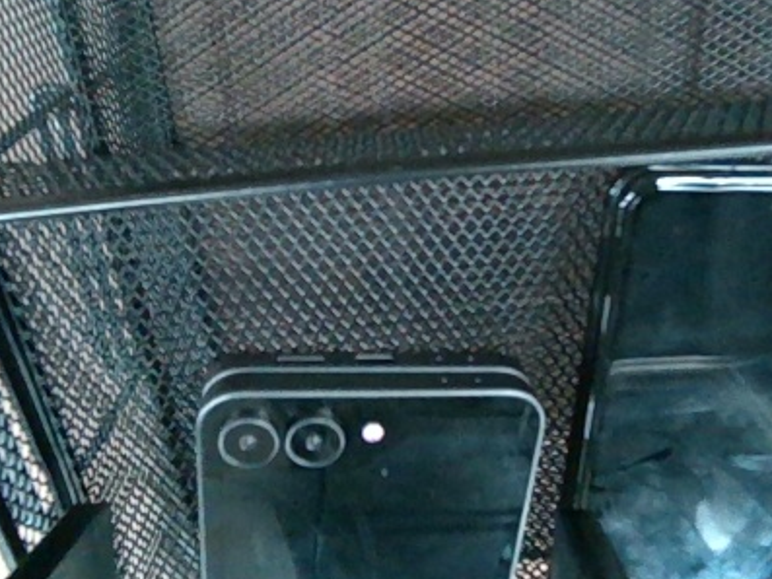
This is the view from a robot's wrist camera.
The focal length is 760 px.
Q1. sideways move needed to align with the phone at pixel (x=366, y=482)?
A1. Right by 0.6 centimetres.

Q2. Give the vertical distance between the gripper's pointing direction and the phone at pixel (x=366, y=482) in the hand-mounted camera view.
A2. Up by 1.1 centimetres.

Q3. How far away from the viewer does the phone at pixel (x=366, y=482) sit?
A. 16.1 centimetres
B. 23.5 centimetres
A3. A. 16.1 centimetres

